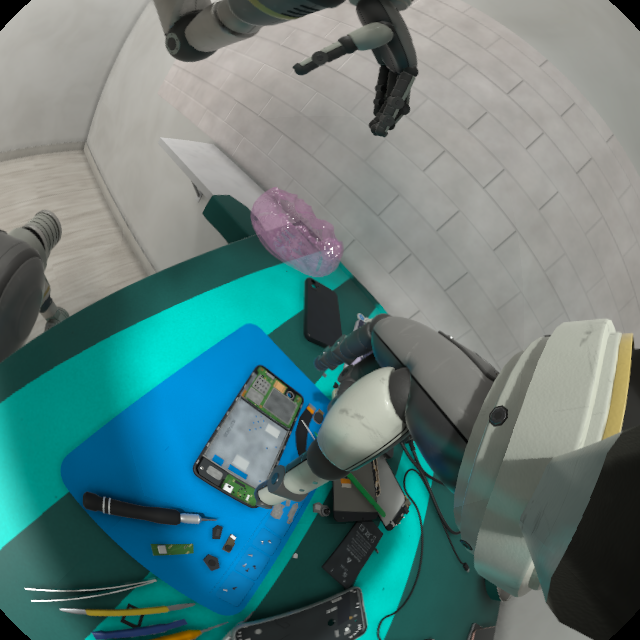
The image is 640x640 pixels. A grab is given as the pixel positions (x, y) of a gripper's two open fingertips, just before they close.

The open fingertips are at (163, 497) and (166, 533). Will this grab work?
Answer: Yes

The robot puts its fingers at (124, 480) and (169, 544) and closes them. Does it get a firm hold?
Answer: Yes

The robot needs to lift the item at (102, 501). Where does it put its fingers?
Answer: [[148, 492], [148, 533]]

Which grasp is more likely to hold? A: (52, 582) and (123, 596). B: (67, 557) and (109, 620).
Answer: B

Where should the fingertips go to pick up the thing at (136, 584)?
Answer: [[81, 573], [98, 607]]

